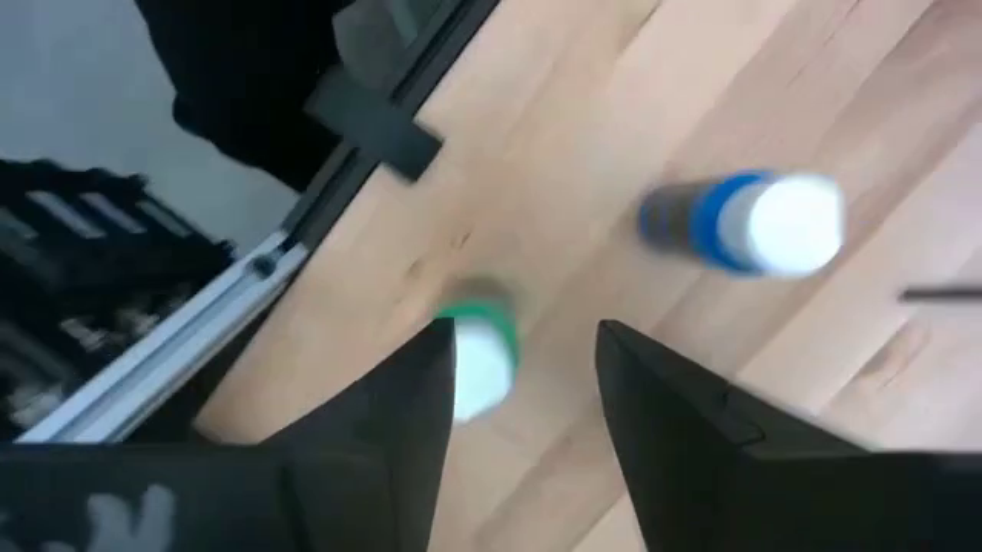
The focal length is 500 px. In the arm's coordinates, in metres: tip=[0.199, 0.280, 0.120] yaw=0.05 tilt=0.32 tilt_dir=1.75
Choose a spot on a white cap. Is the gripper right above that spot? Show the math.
White cap: at (479, 361)
Going straight down, the gripper lands at: (521, 305)
Gap right in the image ≈ -0.014 m
Gap up in the image ≈ -0.006 m
Image right, in the arm's axes = (cos(yaw), sin(yaw)) = (cos(0.05), sin(0.05)) = (0.999, 0.050)
Image up, in the arm's axes = (-sin(yaw), cos(yaw)) = (-0.050, 0.999)
Move = gap right × image right + gap up × image up = -0.014 × (0.999, 0.050) + (-0.006) × (-0.050, 0.999) = (-0.014, -0.007) m
Target = tip + move = (0.199, 0.280) + (-0.014, -0.007) = (0.185, 0.273) m
Distance to move = √((-0.014)² + (-0.007)²) = 0.016 m
Lined up (within 0.02 m)? 0.016 < 0.02, so yes
